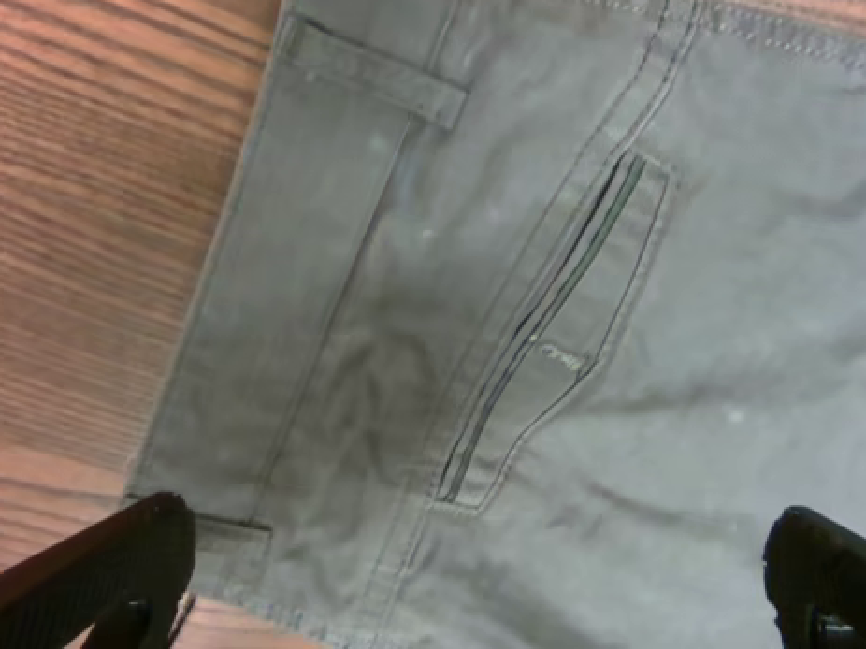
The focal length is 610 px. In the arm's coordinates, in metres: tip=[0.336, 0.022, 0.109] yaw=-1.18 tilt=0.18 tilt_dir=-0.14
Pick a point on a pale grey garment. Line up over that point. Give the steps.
Pale grey garment: at (642, 285)
Going straight down, the gripper lands at: (449, 310)
Error right in the image ≈ 0.067 m
Error up in the image ≈ 0.008 m
Image right, in the arm's axes = (cos(yaw), sin(yaw)) = (cos(-1.18), sin(-1.18)) = (0.381, -0.925)
Image up, in the arm's axes = (-sin(yaw), cos(yaw)) = (0.925, 0.381)
Move = error right × image right + error up × image up = 0.067 × (0.381, -0.925) + 0.008 × (0.925, 0.381) = (0.033, -0.059) m
Goal = tip + move = (0.336, 0.022) + (0.033, -0.059) = (0.369, -0.037) m
Distance to move = √(0.033² + (-0.059)²) = 0.068 m
Already lined up (within 0.02 m)? 0.068 ≥ 0.02, so no
